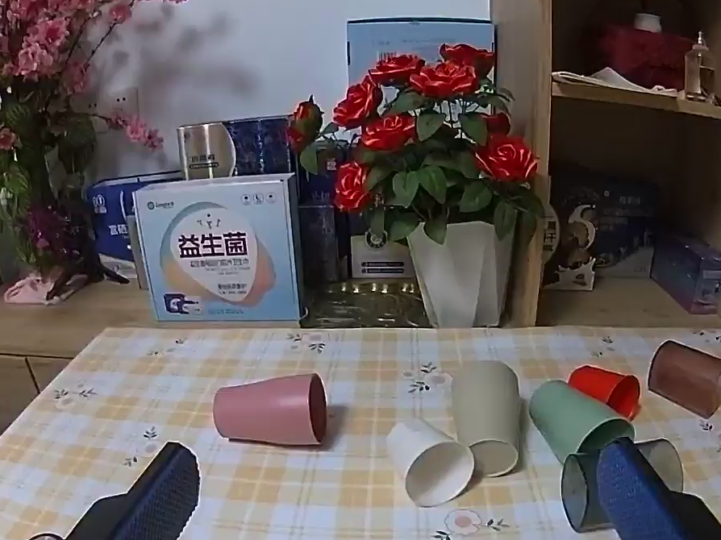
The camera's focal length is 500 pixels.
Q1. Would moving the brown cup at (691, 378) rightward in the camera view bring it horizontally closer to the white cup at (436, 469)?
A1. no

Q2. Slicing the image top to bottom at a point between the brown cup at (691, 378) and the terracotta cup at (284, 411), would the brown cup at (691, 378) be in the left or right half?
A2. right

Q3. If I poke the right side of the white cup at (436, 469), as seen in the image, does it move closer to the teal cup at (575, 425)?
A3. no

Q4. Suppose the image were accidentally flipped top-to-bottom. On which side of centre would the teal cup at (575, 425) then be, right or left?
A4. right

